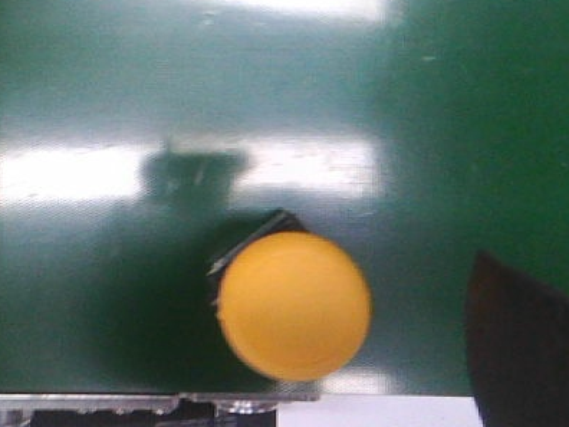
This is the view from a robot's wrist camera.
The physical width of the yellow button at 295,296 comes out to 0.036 m.
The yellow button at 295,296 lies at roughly 0.168 m from the camera.
